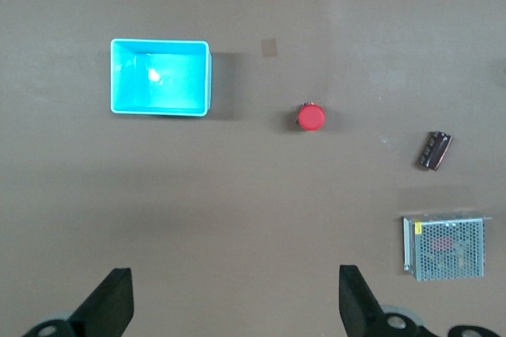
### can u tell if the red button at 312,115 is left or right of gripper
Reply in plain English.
The lateral correction needed for the red button at 312,115 is to the right.

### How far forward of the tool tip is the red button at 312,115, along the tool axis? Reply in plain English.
To be level with the red button at 312,115, the gripper must still advance 346 mm.

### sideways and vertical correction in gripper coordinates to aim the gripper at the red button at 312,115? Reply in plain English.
In the gripper's frame, pointing the fingers straight at the red button at 312,115 calls for a shift of 85 mm to the right and 71 mm up.

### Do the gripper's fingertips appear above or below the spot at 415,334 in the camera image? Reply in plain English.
The gripper's fingertips appear above the spot at 415,334 in the camera image.

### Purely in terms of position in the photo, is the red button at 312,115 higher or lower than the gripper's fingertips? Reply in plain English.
In the photo, the red button at 312,115 appears higher than the gripper's fingertips.

